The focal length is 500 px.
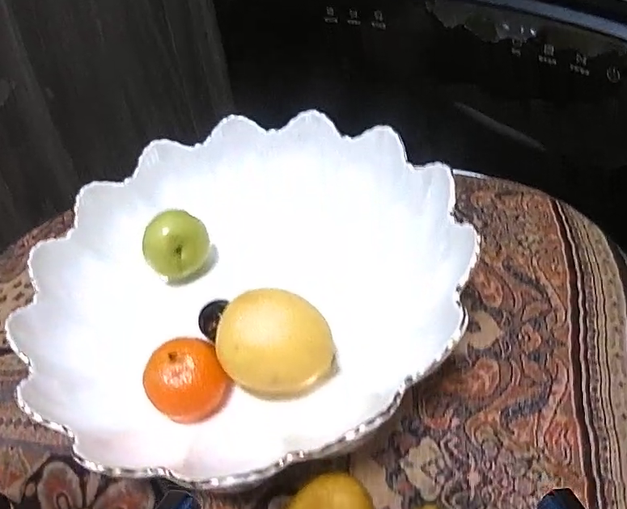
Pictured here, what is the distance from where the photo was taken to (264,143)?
0.38 m

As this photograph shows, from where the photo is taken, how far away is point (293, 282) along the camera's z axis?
333mm

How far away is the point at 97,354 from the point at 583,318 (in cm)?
31.2

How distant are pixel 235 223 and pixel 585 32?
306mm

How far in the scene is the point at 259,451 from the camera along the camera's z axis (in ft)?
0.80

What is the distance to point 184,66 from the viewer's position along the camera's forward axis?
0.60 meters

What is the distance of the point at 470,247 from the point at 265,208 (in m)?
0.17

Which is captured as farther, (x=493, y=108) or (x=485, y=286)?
(x=493, y=108)

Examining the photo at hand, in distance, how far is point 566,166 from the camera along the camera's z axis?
0.41m

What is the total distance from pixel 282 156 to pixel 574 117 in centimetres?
24.3

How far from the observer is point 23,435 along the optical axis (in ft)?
0.91

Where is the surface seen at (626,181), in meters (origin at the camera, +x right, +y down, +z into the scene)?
(0.266, -0.077, 0.371)

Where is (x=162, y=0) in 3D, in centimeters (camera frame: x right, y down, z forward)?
(-18.7, -31.7, 53.4)

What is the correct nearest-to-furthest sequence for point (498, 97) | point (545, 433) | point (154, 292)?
point (545, 433) < point (154, 292) < point (498, 97)

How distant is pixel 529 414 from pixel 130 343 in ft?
0.82

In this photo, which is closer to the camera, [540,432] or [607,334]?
[540,432]

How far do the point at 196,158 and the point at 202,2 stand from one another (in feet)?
0.98

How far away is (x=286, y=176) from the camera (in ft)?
1.22

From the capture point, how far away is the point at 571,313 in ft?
0.94

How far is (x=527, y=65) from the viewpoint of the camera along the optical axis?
0.37m

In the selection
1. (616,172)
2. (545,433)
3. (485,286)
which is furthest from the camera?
(616,172)

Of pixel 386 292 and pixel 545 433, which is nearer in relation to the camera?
pixel 545 433

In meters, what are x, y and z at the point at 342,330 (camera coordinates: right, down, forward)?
(0.017, 0.046, 0.296)
